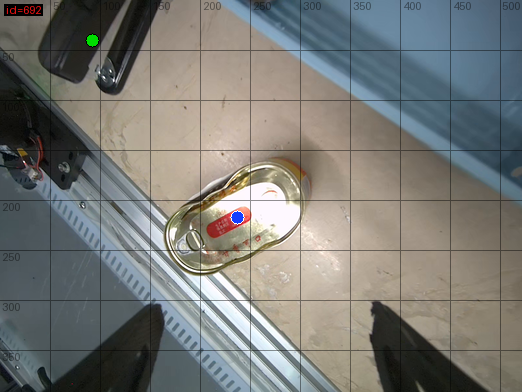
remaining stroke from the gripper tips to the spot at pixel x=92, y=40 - 16.8 cm
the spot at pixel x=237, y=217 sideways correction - 2.6 cm to the left
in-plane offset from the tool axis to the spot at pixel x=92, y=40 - 15.7 cm to the left, 11.4 cm up
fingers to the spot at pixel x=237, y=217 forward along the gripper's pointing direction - 9.9 cm
